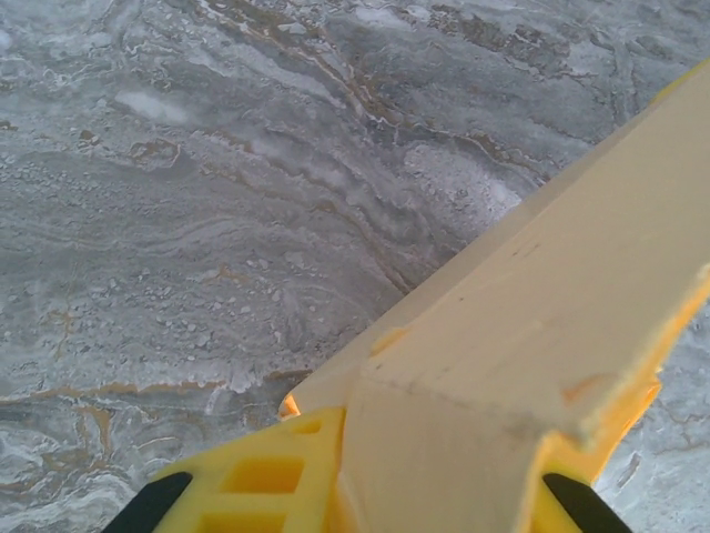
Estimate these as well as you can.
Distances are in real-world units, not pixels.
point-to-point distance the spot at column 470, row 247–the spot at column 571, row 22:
23.4 centimeters
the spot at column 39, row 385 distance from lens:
16.9 centimeters
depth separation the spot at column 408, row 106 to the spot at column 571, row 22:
7.8 centimeters
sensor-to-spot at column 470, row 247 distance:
25.1 centimeters
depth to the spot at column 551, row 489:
5.9 centimeters
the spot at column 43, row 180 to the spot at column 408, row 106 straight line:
19.6 centimeters
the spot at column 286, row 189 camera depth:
22.6 centimeters
